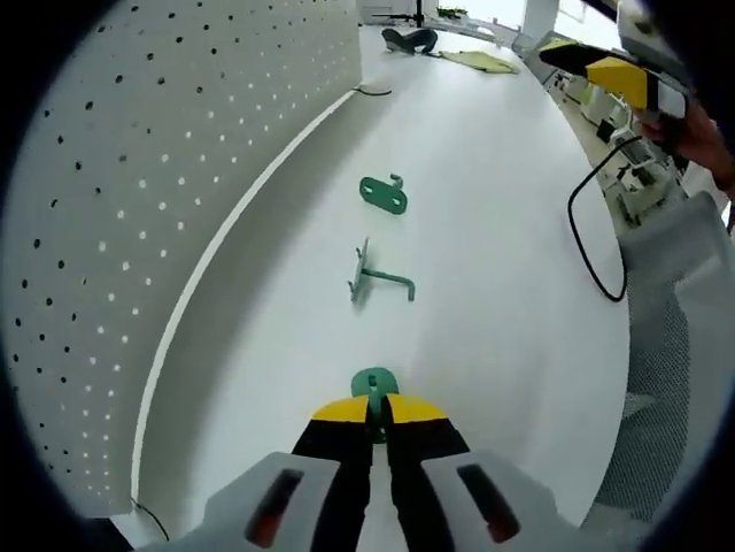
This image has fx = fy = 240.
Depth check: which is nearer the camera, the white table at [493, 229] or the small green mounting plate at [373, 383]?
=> the small green mounting plate
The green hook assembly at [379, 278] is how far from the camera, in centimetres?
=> 17.3 centimetres
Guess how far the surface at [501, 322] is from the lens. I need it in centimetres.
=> 15.6 centimetres
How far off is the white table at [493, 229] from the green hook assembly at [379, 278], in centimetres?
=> 10.9 centimetres
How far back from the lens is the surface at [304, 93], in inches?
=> 8.5 inches
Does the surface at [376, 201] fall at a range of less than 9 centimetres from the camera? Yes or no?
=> no
